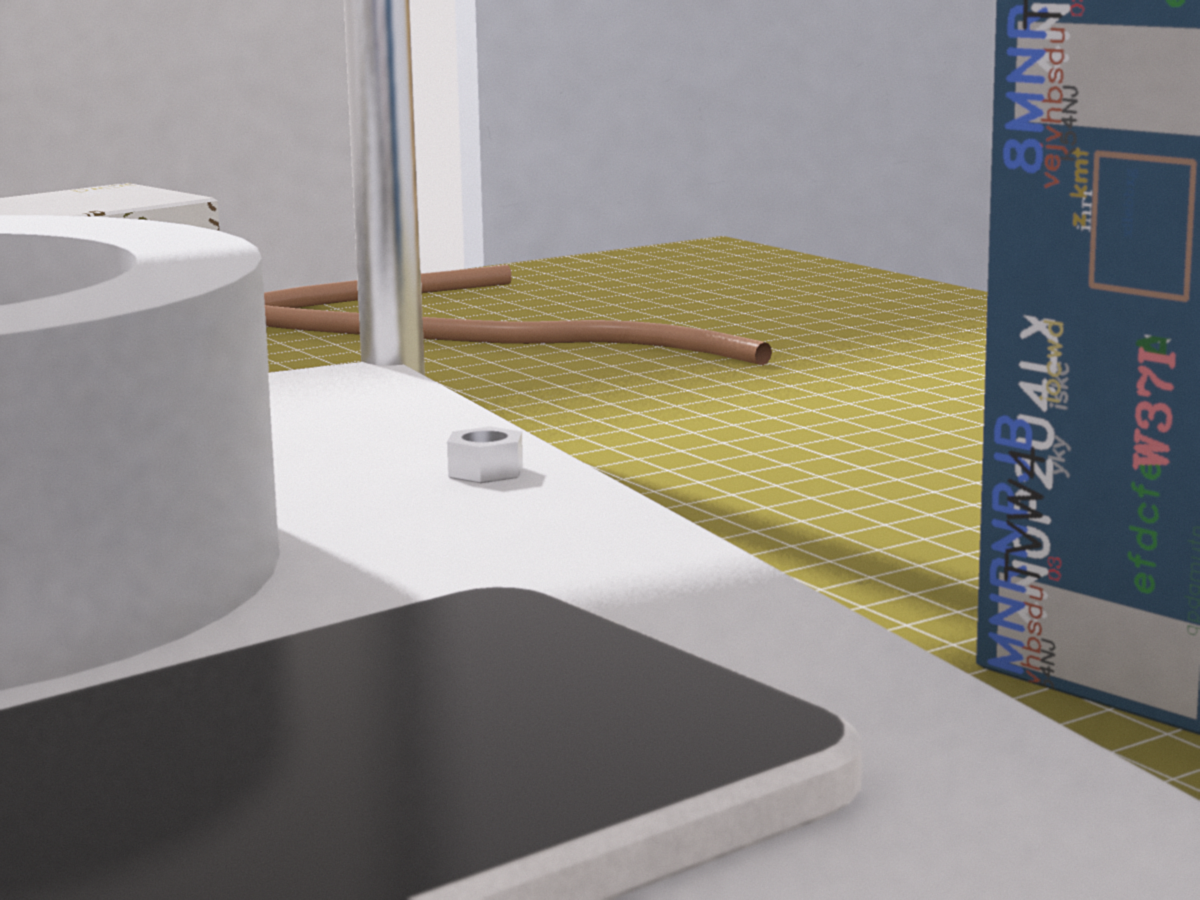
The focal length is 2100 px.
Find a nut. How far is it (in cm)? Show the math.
Location: (485, 454)
Edges: (447, 454), (522, 454)
Span in pixels = 522 - 447 = 75 px
Real span ≈ 1.3 cm
Depth = focal length × real span / span in pixels = 2100 × 1.3 / 75 = 36.4 cm
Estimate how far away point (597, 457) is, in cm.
44.4
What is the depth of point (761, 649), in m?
0.291
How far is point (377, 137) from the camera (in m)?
0.455
